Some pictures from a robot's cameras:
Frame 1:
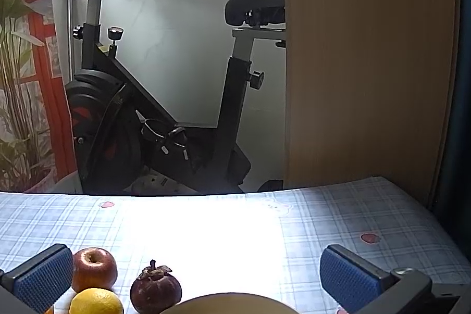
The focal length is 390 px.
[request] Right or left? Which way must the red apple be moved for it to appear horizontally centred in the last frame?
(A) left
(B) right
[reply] (B) right
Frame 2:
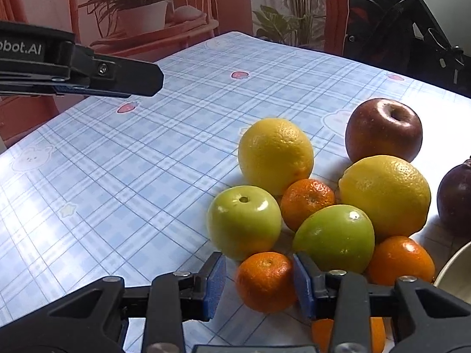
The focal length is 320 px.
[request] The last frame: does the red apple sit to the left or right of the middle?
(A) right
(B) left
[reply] (A) right
